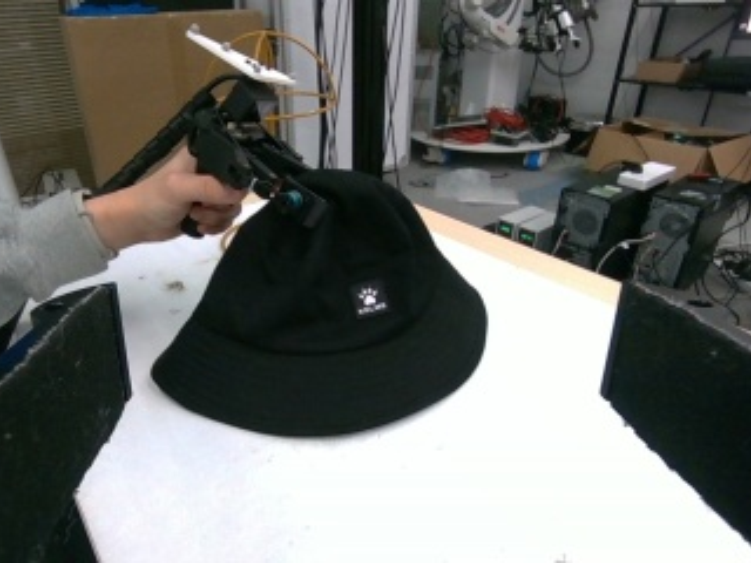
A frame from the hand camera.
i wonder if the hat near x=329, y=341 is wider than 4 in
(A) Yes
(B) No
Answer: (A) Yes
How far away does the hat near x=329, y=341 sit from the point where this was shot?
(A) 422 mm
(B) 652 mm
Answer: (A) 422 mm
